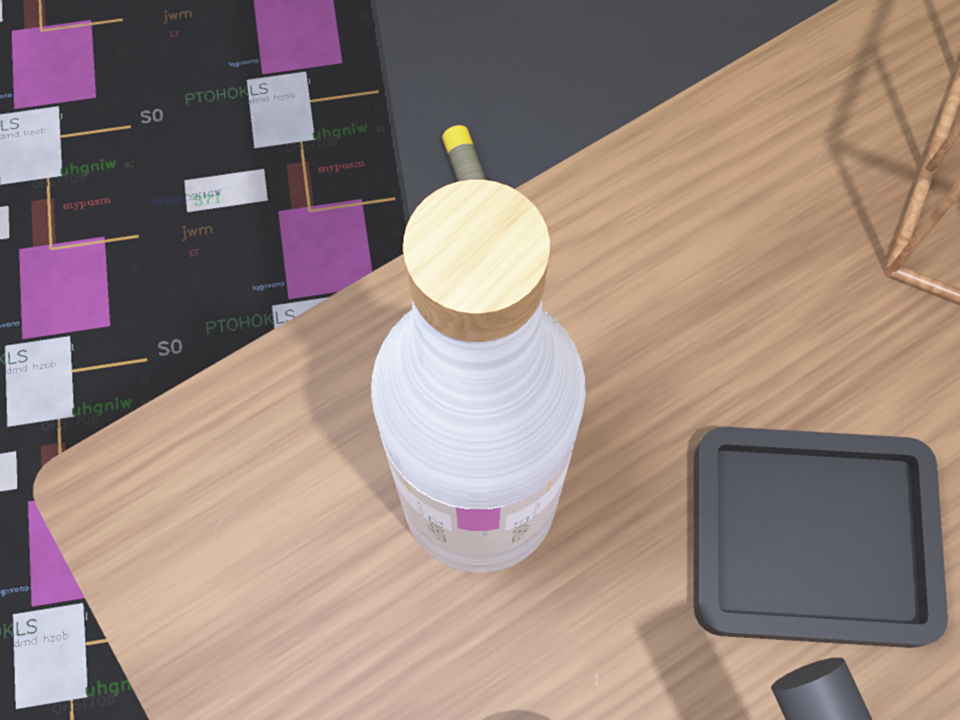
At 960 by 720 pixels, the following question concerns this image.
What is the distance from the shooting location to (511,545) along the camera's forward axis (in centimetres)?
40.6

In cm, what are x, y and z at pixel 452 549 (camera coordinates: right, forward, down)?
(-1.0, 41.0, 6.6)

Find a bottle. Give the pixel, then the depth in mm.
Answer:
[478,381], 276 mm

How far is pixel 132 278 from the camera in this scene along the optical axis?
4.971 ft

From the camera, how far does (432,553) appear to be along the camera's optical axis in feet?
1.450

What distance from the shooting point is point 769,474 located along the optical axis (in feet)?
1.503

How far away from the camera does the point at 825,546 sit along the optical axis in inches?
17.67

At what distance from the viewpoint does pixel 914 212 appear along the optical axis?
0.492 metres

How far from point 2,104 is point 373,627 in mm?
1386

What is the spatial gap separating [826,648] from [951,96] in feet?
0.806

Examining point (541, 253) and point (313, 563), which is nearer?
point (541, 253)

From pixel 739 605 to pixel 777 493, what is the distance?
4.7cm

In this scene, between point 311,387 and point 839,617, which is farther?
point 311,387

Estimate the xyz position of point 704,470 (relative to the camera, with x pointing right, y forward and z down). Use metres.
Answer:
(0.086, 0.449, 0.042)

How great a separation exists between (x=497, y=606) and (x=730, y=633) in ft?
0.284

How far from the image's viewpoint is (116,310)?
4.922ft

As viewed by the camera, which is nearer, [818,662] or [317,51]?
[818,662]

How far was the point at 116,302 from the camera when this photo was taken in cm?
150.4
